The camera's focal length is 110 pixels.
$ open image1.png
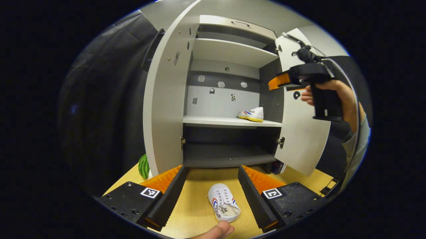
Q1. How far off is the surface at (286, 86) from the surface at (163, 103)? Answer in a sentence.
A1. Measured point to point, the surface at (163, 103) and the surface at (286, 86) are 25.3 cm apart.

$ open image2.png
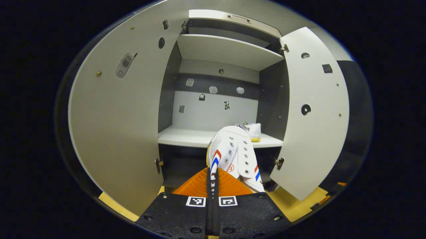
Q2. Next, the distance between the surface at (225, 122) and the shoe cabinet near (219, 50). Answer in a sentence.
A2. Measured point to point, the surface at (225, 122) and the shoe cabinet near (219, 50) are 44.5 cm apart.

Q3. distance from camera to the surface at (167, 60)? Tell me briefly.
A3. The surface at (167, 60) sits 24.9 cm from the camera.

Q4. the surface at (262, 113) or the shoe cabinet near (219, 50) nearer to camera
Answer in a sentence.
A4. Of the two, the surface at (262, 113) and the shoe cabinet near (219, 50), the one nearest the camera is the shoe cabinet near (219, 50).

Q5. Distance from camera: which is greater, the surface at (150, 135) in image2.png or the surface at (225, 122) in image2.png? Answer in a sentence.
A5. Of the two, the surface at (150, 135) in image2.png and the surface at (225, 122) in image2.png, the farther is the surface at (225, 122) in image2.png.

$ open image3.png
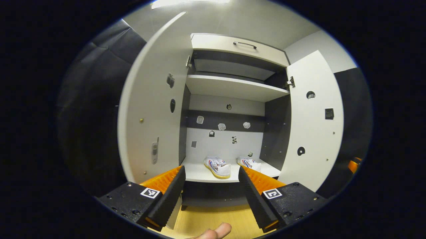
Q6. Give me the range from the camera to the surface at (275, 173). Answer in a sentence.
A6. The surface at (275, 173) has a depth from the camera of 37.9 cm.

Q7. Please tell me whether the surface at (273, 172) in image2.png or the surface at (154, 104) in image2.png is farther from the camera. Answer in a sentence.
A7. Of the surface at (273, 172) in image2.png and the surface at (154, 104) in image2.png, the more distant from the viewpoint is the surface at (273, 172) in image2.png.

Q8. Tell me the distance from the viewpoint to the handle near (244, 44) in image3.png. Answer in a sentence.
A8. The handle near (244, 44) in image3.png appears at a camera distance of 36.8 cm.

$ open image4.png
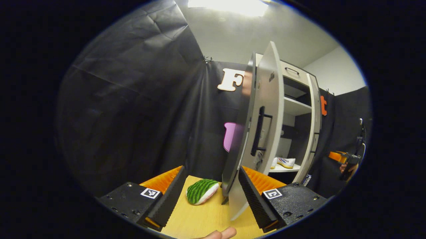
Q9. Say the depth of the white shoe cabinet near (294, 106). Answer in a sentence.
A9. Looking through the camera, the white shoe cabinet near (294, 106) is about 53.8 cm away.

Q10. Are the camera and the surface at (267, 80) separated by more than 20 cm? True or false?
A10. true

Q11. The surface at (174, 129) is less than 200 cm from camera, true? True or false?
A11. true

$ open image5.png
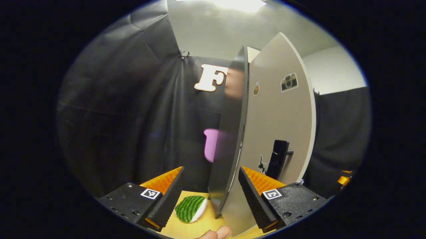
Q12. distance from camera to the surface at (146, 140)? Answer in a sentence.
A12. The surface at (146, 140) appears at a camera distance of 57.0 cm.

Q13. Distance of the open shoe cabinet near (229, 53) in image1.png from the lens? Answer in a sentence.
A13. Seen from the camera, the open shoe cabinet near (229, 53) in image1.png lies at a depth of 49.9 cm.

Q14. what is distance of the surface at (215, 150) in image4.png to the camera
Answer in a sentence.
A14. The camera sees the surface at (215, 150) in image4.png at a depth of 92.7 cm.

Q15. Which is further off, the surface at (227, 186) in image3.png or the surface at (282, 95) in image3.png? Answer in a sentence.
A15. Between the surface at (227, 186) in image3.png and the surface at (282, 95) in image3.png, the greater distance from the camera belongs to the surface at (227, 186) in image3.png.

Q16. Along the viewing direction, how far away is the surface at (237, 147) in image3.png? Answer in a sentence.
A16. The distance from the camera to the surface at (237, 147) in image3.png is 64.8 cm.

